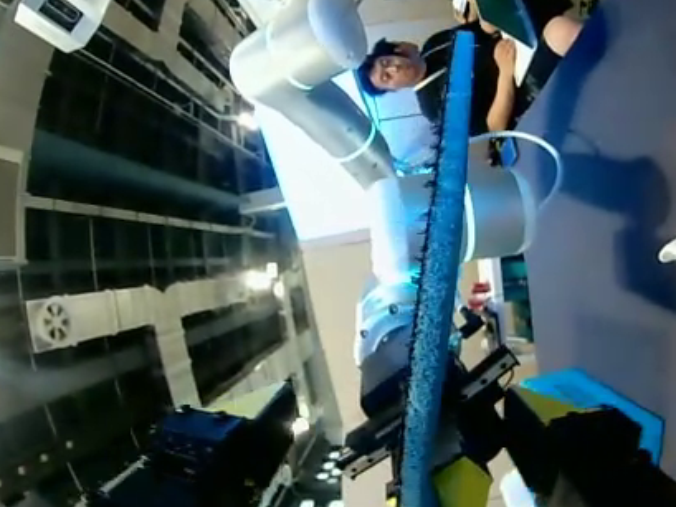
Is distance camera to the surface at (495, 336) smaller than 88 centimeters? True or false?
False
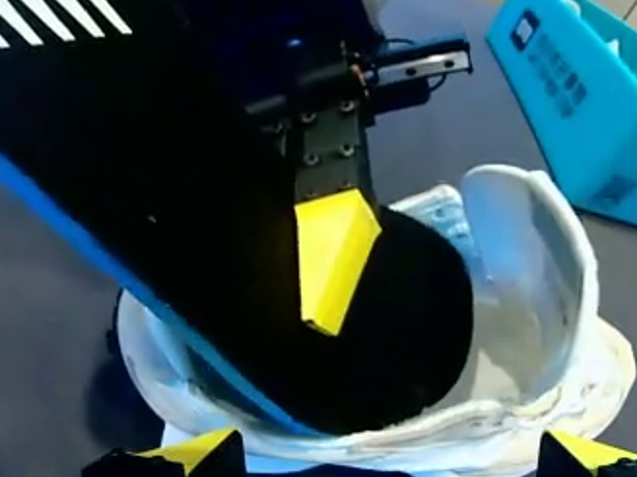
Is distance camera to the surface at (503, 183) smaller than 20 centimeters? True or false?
True
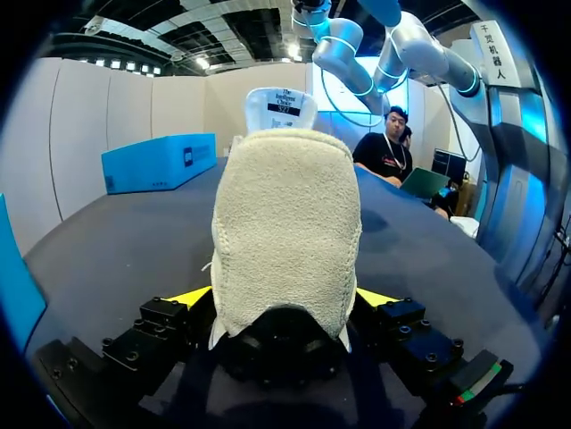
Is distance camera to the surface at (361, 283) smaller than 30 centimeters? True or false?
True
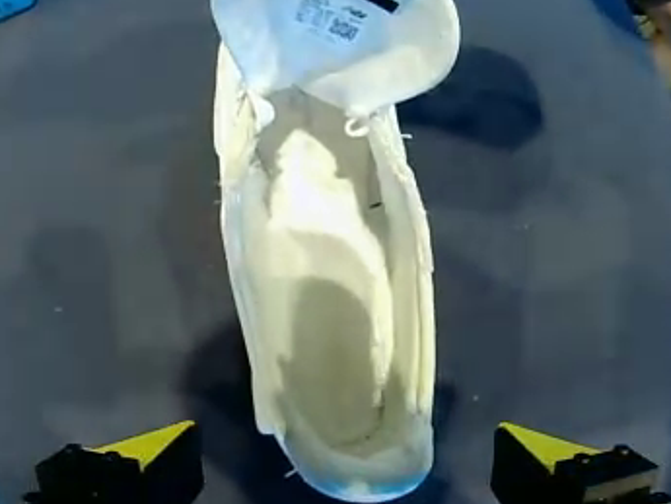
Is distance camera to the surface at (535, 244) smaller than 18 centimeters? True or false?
False
